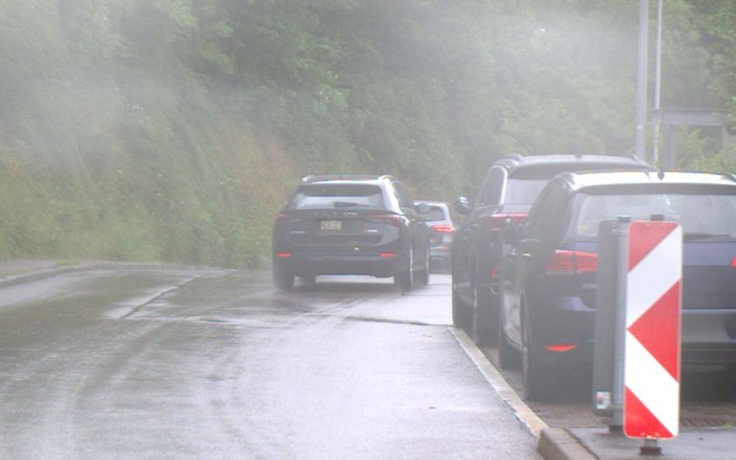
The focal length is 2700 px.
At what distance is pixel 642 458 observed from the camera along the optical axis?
1255cm

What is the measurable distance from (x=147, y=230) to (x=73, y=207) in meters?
6.49

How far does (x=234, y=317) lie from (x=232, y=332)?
0.63ft

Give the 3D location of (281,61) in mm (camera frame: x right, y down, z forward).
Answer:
(-2388, -4581, 74284)

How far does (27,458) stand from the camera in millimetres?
13903

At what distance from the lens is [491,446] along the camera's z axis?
41.4 feet

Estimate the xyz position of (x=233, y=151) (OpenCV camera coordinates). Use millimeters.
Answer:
(-3475, -2025, 69922)

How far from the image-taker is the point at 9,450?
1421 cm

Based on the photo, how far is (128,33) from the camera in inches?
2172

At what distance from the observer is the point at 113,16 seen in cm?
5675

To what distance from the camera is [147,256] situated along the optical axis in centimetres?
5544

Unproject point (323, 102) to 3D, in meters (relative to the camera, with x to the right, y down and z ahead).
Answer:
(-1.34, -3.76, 79.93)

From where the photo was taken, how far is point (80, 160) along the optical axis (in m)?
51.7

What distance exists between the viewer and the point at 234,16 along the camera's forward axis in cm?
7180
